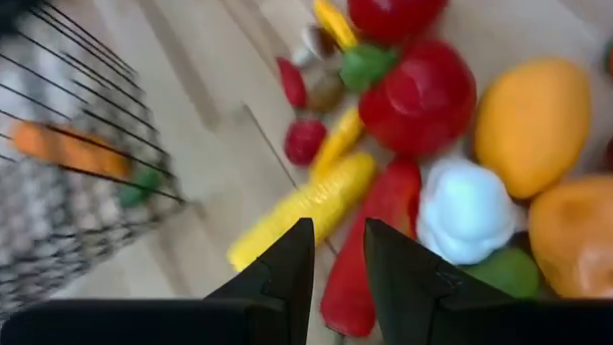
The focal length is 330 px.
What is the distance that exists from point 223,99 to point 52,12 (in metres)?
0.27

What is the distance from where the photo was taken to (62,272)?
12.11 inches

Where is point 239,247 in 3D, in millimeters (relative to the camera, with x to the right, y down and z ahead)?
(-45, 50, 218)

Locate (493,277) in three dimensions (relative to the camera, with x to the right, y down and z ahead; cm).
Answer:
(10.1, 5.7, 17.3)

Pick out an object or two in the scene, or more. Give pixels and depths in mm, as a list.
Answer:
- yellow corn cob [307,201]: 214 mm
- long red pepper [349,278]: 196 mm
- white bulb [466,209]: 163 mm

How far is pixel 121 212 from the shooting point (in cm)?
29.8

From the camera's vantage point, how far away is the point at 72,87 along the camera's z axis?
34.9 centimetres

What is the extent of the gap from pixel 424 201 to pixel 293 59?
0.499ft

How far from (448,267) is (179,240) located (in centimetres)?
25.0

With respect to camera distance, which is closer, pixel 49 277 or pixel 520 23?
pixel 520 23

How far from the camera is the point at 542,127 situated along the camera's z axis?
16.1cm

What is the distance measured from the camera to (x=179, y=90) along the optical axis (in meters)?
0.30

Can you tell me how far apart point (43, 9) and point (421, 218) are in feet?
1.53

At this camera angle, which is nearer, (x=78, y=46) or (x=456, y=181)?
(x=456, y=181)

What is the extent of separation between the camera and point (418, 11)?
8.01 inches

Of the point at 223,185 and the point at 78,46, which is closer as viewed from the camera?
the point at 223,185

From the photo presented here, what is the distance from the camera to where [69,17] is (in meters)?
0.37

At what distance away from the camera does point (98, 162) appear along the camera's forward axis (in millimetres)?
290
